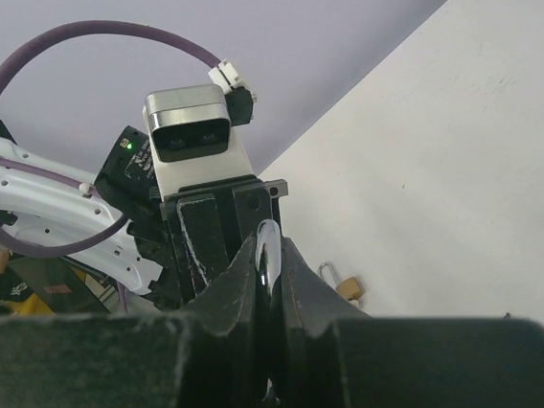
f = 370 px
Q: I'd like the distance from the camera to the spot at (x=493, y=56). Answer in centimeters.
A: Approx. 55.3 centimeters.
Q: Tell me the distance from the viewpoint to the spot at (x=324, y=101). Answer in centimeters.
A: Approx. 83.2 centimeters.
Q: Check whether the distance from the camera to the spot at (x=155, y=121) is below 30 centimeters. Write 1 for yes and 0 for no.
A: 1
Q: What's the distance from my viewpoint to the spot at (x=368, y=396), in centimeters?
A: Approx. 2.9 centimeters.
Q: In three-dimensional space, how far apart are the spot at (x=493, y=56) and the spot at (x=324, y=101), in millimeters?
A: Approx. 353 millimeters.
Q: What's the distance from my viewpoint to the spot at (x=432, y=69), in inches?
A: Approx. 24.7 inches.
